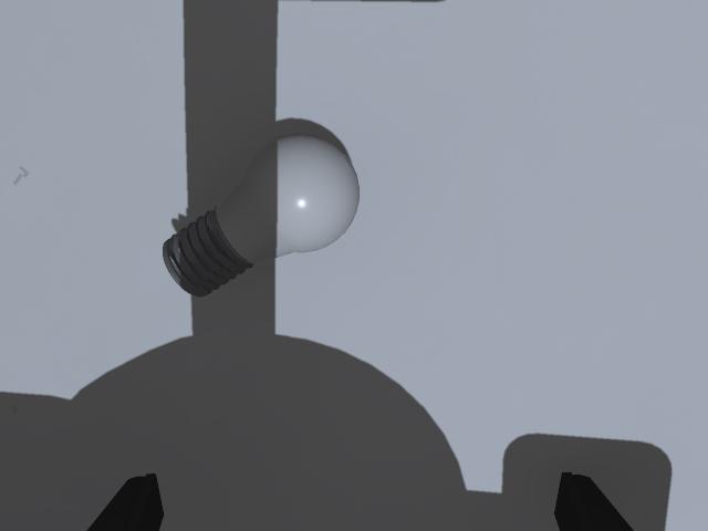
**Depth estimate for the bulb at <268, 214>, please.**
100 millimetres

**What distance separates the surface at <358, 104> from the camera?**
112 millimetres

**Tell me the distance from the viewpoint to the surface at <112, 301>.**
129 millimetres

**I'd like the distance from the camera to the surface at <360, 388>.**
127 millimetres

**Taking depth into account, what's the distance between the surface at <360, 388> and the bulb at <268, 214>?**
43 millimetres

